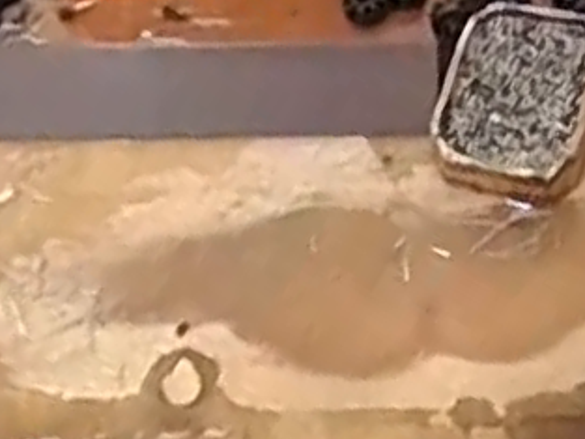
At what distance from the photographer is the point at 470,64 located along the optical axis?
483mm

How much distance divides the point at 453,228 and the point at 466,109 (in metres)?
0.051

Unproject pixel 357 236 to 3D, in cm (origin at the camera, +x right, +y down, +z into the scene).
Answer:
(2.6, 0.7, 46.4)

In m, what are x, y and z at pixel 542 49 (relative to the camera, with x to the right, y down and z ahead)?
(0.105, -0.072, 0.483)

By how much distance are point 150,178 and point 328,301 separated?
3.76 inches

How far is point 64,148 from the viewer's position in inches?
20.02

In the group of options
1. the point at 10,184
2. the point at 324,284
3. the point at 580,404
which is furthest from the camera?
the point at 10,184

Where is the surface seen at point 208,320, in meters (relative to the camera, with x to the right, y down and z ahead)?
(-0.031, 0.038, 0.454)

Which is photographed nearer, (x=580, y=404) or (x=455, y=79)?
(x=580, y=404)

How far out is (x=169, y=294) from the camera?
0.463 metres

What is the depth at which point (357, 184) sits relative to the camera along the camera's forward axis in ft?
1.568

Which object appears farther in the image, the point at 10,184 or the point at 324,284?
the point at 10,184

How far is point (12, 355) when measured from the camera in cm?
45.3

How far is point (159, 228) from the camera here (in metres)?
0.481

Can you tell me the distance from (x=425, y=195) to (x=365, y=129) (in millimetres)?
44

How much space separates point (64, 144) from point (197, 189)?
2.47 inches

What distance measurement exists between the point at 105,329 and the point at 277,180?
3.53 inches

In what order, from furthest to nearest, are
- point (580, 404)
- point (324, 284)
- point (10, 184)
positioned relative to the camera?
point (10, 184)
point (324, 284)
point (580, 404)

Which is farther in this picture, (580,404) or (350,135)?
(350,135)

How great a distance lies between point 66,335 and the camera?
0.457m

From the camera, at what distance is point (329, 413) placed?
1.379 ft

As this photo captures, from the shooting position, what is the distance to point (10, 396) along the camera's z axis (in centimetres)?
44.3

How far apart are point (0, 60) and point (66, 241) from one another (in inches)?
3.49
